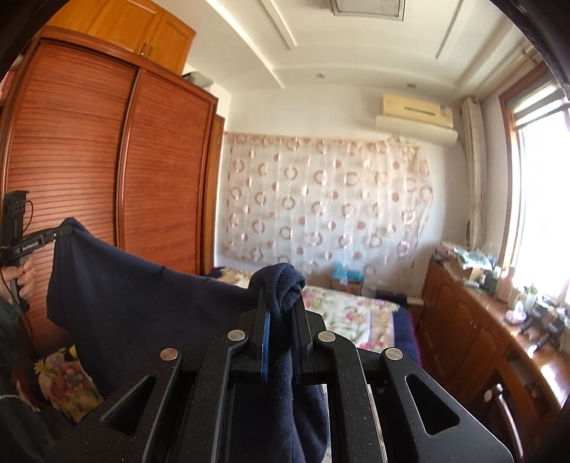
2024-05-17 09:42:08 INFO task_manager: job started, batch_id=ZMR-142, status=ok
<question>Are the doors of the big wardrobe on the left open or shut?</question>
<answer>Shut</answer>
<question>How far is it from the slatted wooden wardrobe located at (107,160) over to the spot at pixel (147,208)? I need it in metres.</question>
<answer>0.38 meters</answer>
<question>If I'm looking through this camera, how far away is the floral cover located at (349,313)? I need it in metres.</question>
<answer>1.30 meters</answer>
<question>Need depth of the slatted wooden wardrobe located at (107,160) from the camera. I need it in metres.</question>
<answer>0.78 meters</answer>
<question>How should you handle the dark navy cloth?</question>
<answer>Grip it firmly by its edges and move it slowly so it doesn't slip or snag.</answer>
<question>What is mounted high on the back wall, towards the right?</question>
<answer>An air conditioner</answer>
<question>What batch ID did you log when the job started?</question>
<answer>ZMR-142</answer>
